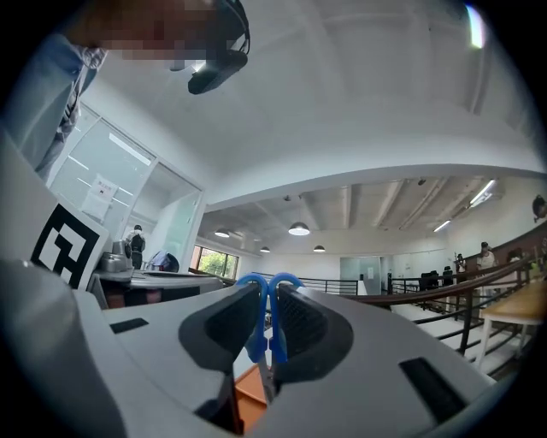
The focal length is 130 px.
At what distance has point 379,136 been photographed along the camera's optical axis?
1123 millimetres

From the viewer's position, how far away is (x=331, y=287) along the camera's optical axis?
5516mm

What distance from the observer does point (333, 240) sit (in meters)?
6.049

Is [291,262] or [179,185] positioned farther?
[291,262]

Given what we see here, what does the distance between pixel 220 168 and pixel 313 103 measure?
2182mm

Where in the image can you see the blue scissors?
(261, 310)

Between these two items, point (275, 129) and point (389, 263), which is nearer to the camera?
point (275, 129)

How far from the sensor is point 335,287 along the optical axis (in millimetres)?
5433

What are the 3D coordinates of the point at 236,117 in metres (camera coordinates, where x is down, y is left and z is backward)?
(-1.993, 0.683, -2.056)

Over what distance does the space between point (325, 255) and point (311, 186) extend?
18.165 ft

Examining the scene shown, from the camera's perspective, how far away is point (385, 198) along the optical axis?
351.5cm

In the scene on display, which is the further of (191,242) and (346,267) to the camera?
(346,267)

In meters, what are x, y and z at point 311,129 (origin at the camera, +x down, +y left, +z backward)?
(-1.410, -0.613, -1.705)

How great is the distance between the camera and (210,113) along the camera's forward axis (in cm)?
194.8

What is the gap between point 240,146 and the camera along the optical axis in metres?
2.556

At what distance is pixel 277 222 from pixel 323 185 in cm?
438.8

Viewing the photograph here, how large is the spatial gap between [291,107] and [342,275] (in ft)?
22.452

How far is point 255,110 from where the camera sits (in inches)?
76.11
